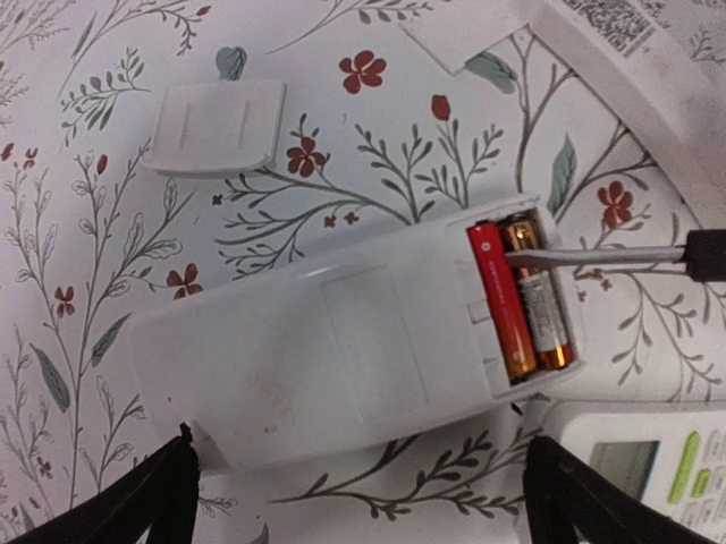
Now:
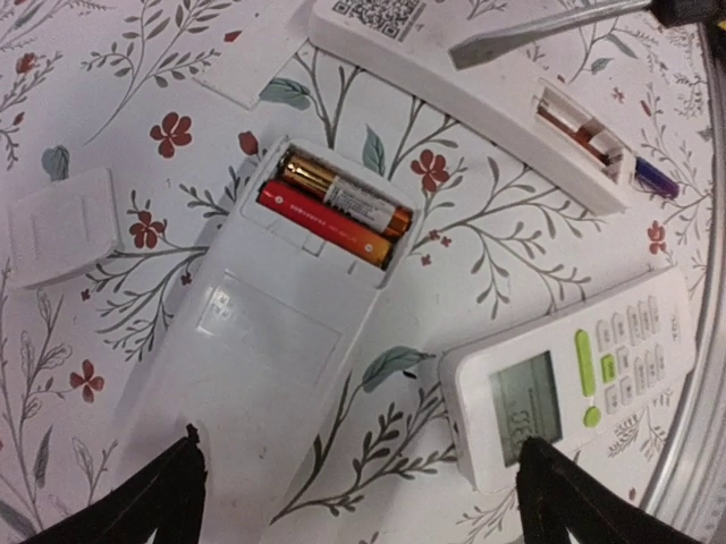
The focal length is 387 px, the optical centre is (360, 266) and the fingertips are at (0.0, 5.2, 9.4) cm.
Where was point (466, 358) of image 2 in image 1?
[581, 416]
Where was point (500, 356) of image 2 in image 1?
[613, 427]
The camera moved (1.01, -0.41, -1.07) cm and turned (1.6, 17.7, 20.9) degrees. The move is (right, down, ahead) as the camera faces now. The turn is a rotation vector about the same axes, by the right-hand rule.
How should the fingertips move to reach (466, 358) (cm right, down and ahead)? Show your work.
In image 1: (581, 416)
Lens distortion: too large to triangulate
Depth: about 11.8 cm
Right of the camera: about 3.4 cm
Down from the camera: about 2.9 cm
From the fingertips = (right, down, depth) - fingertips = (3.4, 2.9, 11.8) - (0.0, 5.2, 9.4) = (3.4, -2.3, 2.4) cm
Between the fingers? no
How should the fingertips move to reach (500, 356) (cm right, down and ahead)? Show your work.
In image 1: (613, 427)
Lens distortion: too large to triangulate
Depth: about 12.0 cm
Right of the camera: about 4.6 cm
Down from the camera: about 3.0 cm
From the fingertips = (right, down, depth) - fingertips = (4.6, 3.0, 12.0) - (0.0, 5.2, 9.4) = (4.6, -2.2, 2.6) cm
Between the fingers? no
